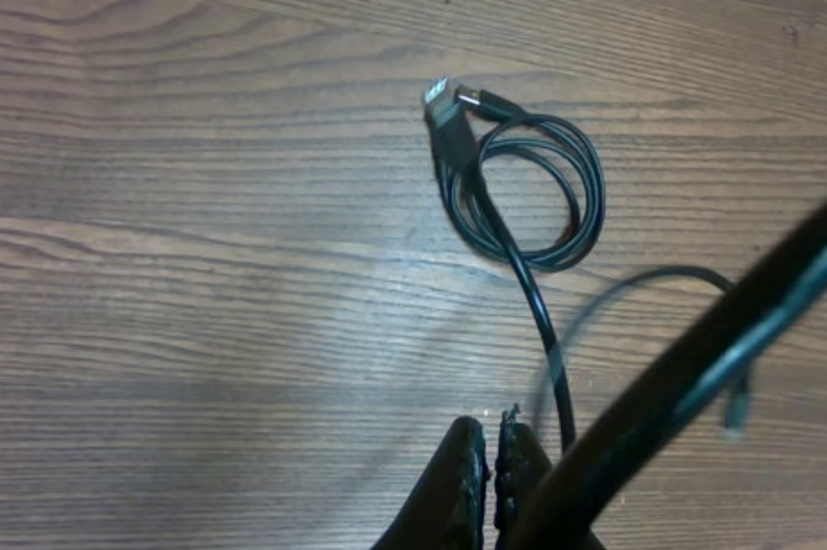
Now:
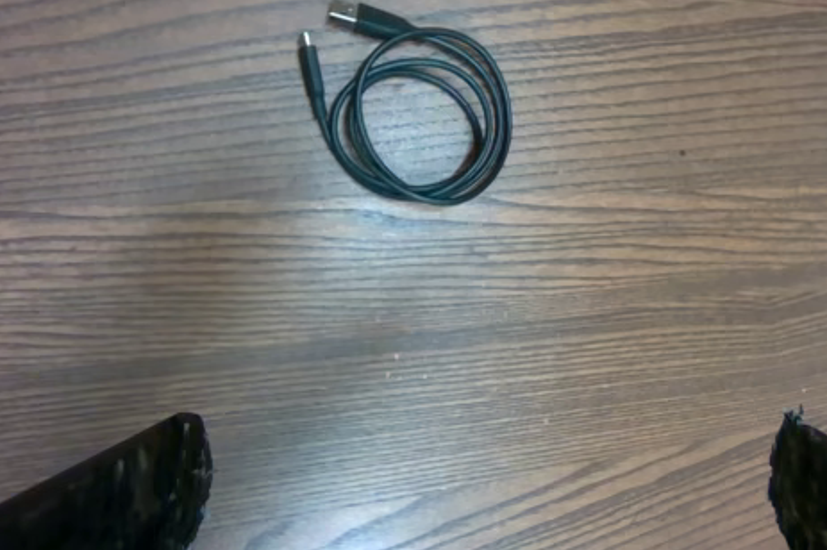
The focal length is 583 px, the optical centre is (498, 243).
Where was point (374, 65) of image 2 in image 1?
[494, 140]
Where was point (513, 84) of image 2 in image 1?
[609, 170]
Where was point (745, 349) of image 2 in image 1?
[817, 449]
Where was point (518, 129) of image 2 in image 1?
[612, 210]
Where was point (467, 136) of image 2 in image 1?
[565, 211]
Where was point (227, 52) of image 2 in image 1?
[371, 115]
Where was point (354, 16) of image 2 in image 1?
[477, 100]
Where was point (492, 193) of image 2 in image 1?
[585, 266]
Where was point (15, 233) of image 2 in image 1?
[164, 249]
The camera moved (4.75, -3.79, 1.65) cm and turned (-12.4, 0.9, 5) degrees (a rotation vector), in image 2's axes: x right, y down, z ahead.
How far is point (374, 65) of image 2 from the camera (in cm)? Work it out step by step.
Same point in image 1: (494, 140)
Lens distortion: small
Corrected for the turn = (494, 140) rotated by (12.4, -0.9, -5) degrees = (469, 4)
Parallax in x = 469 − 374 = 95 px
Pixels from centre = 469 − 498 = -29 px
Depth = (focal length × move right − pixels from centre × move ahead) ÷ parallax = (583 × 4.75 − (-29) × 1.65) ÷ 95 = (2769.25 − (-47.85)) ÷ 95 = 2817.1 ÷ 95 = 29.7 cm
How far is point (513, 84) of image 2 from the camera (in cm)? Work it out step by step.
Same point in image 1: (609, 170)
Lens distortion: small
Corrected for the turn = (609, 170) rotated by (12.4, -0.9, -5) degrees = (592, 27)
Parallax in x = 592 − 513 = 79 px
Pixels from centre = 592 − 498 = 94 px
Depth = (focal length × move right − pixels from centre × move ahead) ÷ parallax = (583 × 4.75 − 94 × 1.65) ÷ 79 = (2769.25 − 155.1) ÷ 79 = 2614.15 ÷ 79 = 33.1 cm
